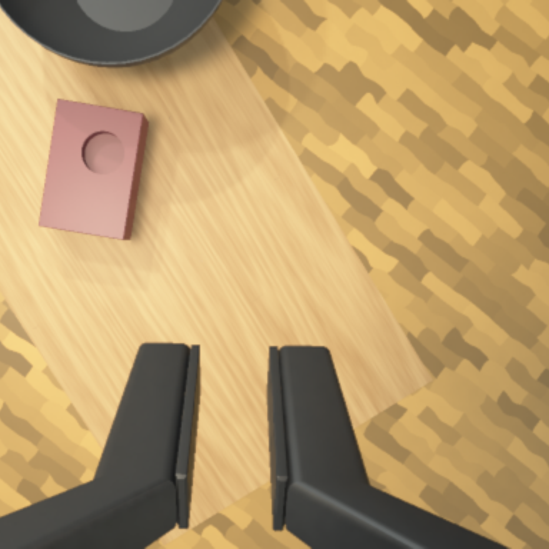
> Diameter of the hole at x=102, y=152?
2.7 centimetres
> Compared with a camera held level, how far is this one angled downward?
85 deg
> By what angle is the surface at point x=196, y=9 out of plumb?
39 deg
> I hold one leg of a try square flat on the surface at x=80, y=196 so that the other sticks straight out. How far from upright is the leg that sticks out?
0 deg
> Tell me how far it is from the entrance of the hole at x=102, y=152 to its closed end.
1.0 centimetres
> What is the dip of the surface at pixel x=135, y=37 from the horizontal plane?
42 deg
